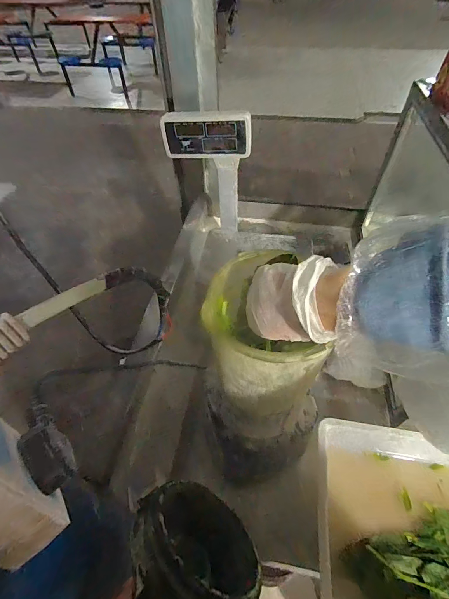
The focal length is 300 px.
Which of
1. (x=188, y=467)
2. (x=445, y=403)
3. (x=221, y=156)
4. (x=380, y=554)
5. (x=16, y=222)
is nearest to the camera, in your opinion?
(x=445, y=403)

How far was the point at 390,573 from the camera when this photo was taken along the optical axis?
0.47 metres

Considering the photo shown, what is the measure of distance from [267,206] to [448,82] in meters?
0.58

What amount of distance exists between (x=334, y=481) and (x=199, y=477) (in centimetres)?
26.6

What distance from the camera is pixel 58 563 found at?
22.5cm

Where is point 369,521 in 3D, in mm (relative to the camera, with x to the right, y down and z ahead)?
(256, 392, 537)

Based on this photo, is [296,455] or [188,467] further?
[188,467]

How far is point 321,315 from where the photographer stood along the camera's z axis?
0.26 m

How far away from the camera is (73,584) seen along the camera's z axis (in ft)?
0.81

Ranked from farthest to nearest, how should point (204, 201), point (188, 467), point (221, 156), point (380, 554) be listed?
point (204, 201)
point (221, 156)
point (188, 467)
point (380, 554)

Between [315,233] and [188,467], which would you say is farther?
[315,233]

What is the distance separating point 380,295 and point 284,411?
0.833ft

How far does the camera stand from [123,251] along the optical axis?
2242 millimetres

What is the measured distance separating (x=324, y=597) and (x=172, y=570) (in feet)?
1.00

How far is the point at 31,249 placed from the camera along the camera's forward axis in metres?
2.15

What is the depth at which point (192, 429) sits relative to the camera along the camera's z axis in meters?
0.69

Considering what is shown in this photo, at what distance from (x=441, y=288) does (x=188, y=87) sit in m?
1.01

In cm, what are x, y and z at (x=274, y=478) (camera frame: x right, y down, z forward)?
(9.6, 34.3, 58.1)

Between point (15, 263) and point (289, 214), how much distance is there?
1880 millimetres

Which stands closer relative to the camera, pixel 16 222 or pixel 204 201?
pixel 204 201

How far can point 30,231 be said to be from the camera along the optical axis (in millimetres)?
2314

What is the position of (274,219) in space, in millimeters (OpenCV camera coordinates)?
(184, -296, 1130)

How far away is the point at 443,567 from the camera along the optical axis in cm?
47.7
